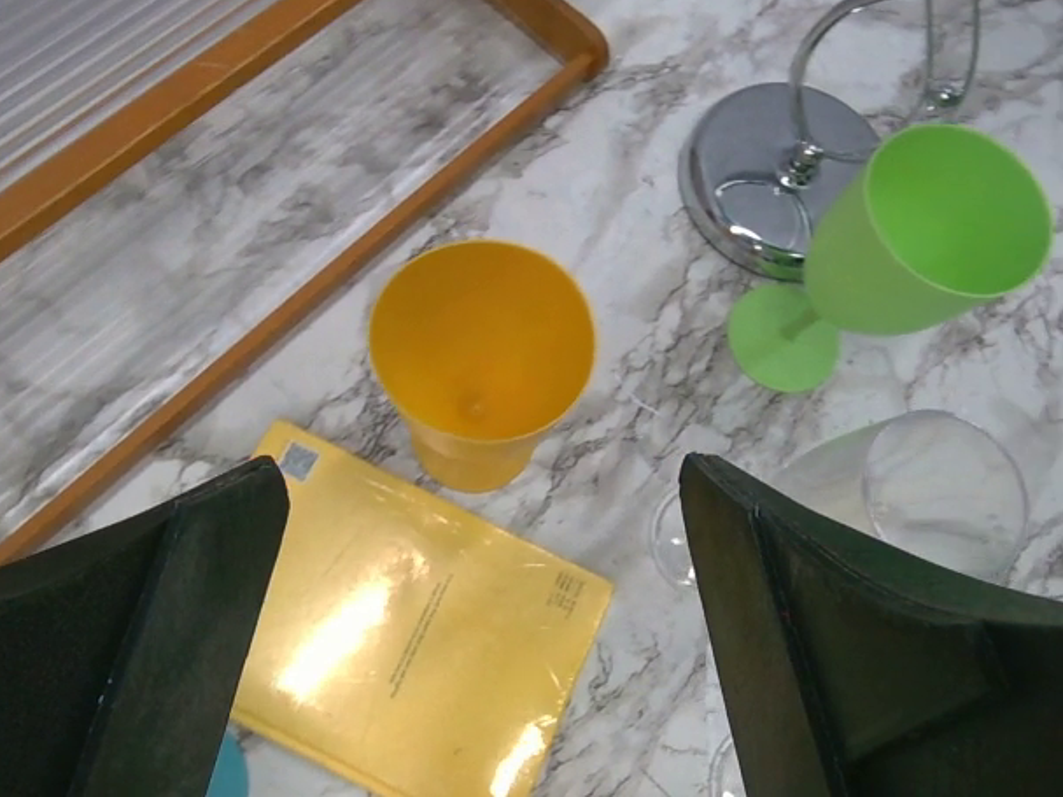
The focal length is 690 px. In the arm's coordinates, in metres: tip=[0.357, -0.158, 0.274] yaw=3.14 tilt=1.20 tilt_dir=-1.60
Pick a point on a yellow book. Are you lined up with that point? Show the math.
Yellow book: pixel (405, 640)
Going straight down, the gripper lands at: (469, 561)
Offset right in the image ≈ -0.034 m
Offset up in the image ≈ -0.040 m
Image right, in the arm's axes = (cos(yaw), sin(yaw)) = (cos(3.14), sin(3.14)) = (-1.000, 0.002)
Image up, in the arm's axes = (-sin(yaw), cos(yaw)) = (-0.002, -1.000)
Move = offset right · image right + offset up · image up = -0.034 · (-1.000, 0.002) + (-0.040) · (-0.002, -1.000) = (0.034, 0.040) m
Goal = tip + move = (0.357, -0.158) + (0.034, 0.040) = (0.391, -0.118) m
Length of the move = √(0.034² + 0.040²) = 0.052 m
Lined up (within 0.02 m)? 0.052 ≥ 0.02, so no
